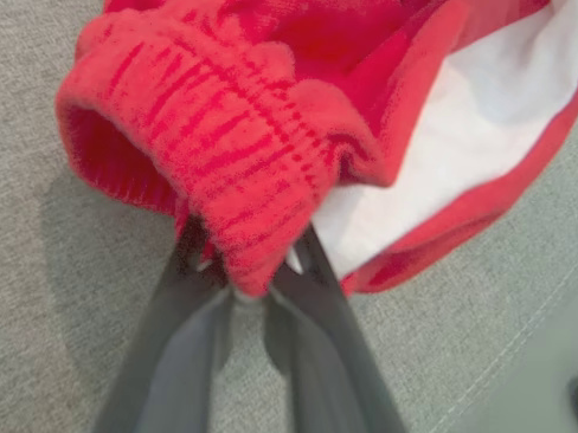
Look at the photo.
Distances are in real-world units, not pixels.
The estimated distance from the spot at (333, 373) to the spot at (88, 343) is 88 mm.
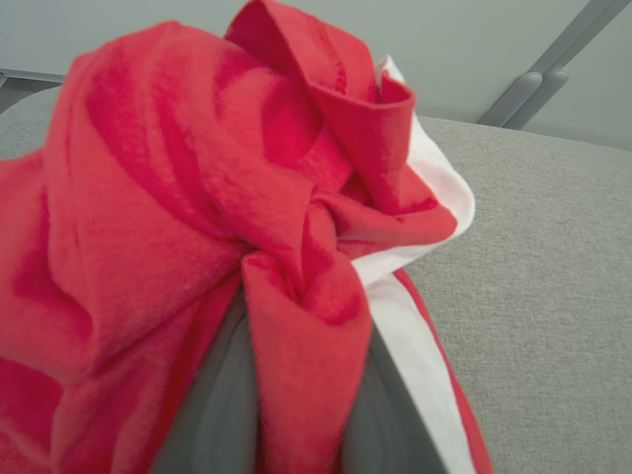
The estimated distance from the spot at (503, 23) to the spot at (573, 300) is 417 mm.
